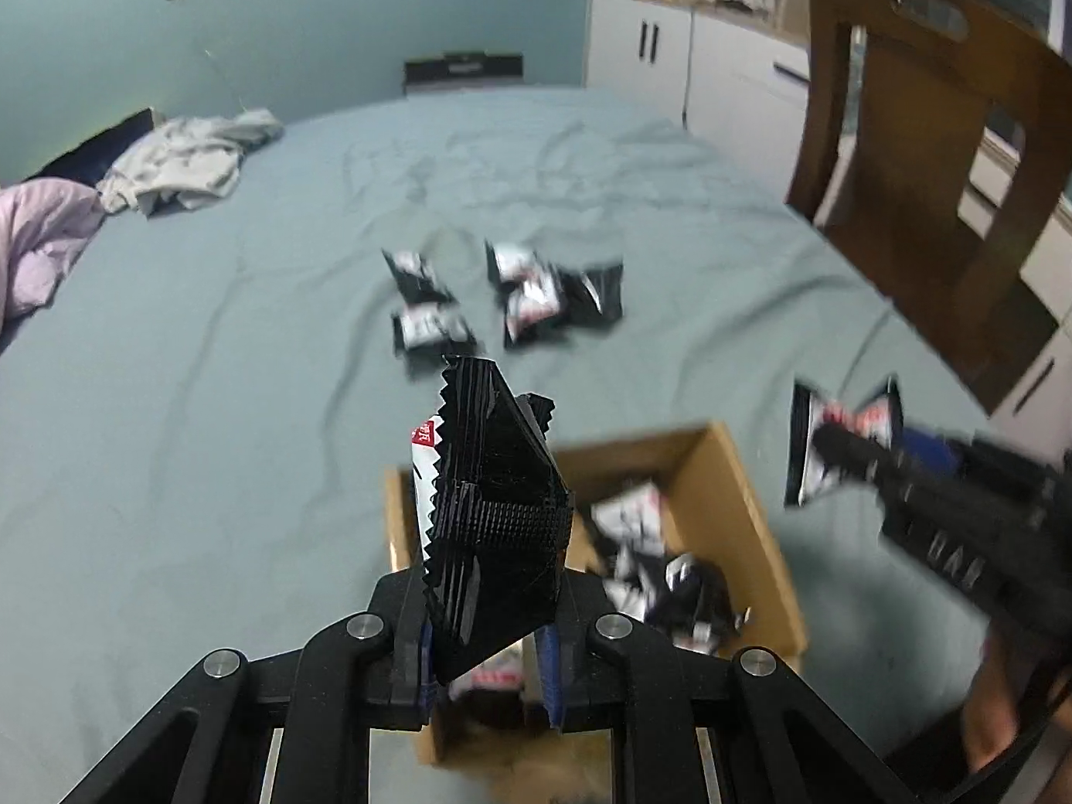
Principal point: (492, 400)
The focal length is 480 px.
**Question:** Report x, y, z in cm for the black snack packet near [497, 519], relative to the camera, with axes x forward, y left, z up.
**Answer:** (8.1, -0.1, -1.9)

